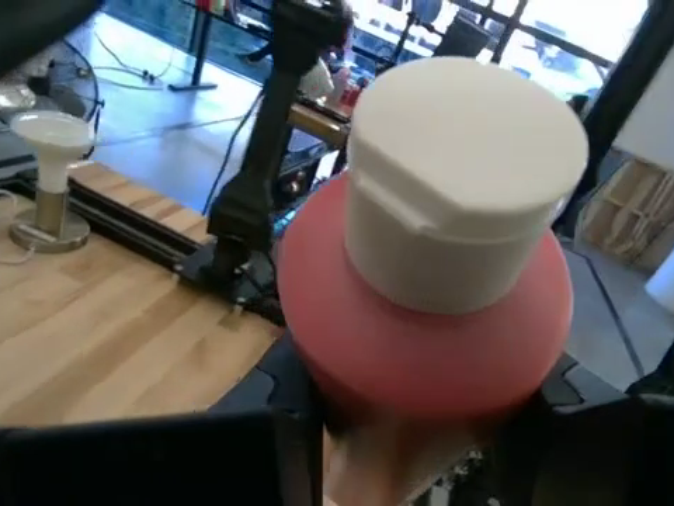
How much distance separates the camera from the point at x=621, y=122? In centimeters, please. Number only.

45.6

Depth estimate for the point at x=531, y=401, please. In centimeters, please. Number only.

7.4

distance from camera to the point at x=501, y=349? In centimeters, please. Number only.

7.1

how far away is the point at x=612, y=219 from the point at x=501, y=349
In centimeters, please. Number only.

491.0

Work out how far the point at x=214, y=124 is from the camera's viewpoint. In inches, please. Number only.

157.6

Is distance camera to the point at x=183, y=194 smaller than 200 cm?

no

